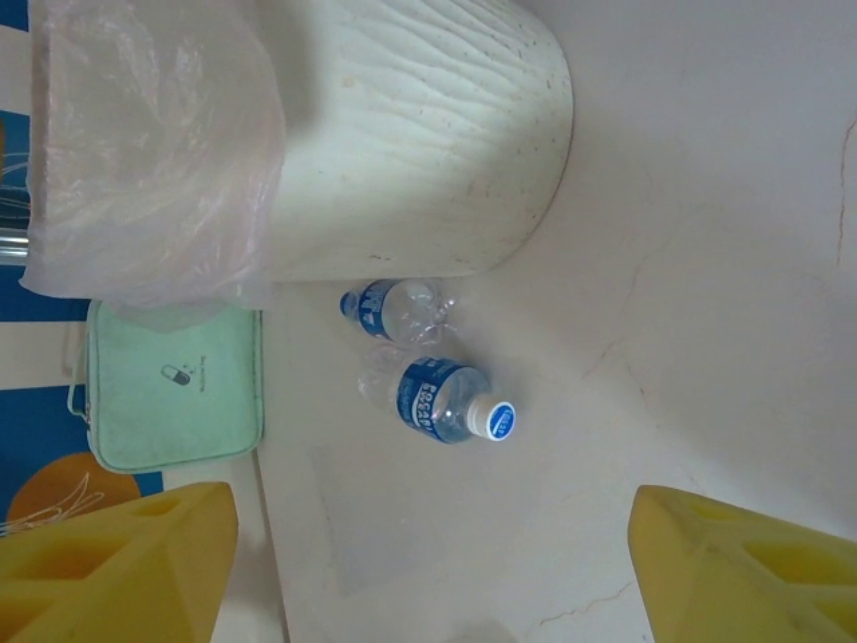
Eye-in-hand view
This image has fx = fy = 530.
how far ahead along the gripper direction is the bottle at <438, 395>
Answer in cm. 25.5
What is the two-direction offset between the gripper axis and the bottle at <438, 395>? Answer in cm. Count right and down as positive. 0.5, 15.2
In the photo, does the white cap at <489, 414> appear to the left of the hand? no
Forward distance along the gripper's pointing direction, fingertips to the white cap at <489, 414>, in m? 0.232
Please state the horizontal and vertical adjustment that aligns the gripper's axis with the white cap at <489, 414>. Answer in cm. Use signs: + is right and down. 4.1, 15.2
